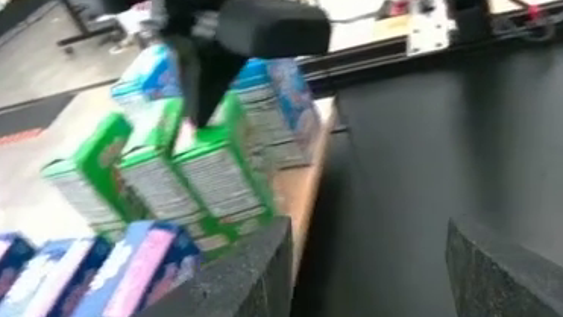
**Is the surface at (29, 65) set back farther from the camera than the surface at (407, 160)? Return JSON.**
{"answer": true}

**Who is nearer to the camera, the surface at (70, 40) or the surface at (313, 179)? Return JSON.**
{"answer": "surface at (313, 179)"}

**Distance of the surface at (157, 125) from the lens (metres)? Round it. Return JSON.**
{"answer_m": 0.38}

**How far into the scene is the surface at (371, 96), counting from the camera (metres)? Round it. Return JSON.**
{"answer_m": 0.62}

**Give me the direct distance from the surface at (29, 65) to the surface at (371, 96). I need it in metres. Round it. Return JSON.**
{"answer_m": 4.95}

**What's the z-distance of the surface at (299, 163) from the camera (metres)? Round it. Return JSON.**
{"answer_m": 0.48}

